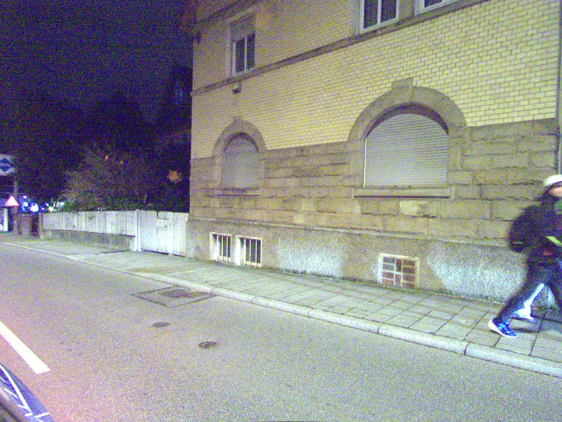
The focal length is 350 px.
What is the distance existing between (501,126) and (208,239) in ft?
25.4

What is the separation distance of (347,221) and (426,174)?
1.78 m

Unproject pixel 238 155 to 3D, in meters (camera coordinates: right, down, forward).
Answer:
(-1.19, -1.50, 9.82)

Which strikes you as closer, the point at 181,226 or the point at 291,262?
the point at 291,262

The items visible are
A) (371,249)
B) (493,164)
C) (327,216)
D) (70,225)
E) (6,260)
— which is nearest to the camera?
(493,164)

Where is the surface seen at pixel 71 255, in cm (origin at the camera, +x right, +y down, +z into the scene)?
(-751, 154, 1282)

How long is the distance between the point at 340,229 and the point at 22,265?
10.0 metres

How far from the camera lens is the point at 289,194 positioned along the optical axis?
820cm

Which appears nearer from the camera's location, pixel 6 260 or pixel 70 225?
pixel 6 260

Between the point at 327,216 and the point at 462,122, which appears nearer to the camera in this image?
the point at 462,122

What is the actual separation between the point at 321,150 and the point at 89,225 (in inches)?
535

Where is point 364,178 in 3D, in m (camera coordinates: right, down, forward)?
(1.69, -0.64, 7.03)

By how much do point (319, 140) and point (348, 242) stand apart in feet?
7.42

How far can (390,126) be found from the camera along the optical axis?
6743mm

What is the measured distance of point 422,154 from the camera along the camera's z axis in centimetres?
629

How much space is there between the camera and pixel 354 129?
6986mm

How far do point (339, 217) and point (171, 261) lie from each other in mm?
5978

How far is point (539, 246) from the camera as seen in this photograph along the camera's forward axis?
140 inches

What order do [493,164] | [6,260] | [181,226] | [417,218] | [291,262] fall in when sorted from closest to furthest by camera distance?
[493,164], [417,218], [291,262], [181,226], [6,260]

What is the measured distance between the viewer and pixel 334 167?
24.1ft

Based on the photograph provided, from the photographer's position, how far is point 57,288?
292 inches

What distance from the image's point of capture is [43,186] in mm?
30181

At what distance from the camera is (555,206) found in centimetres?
359
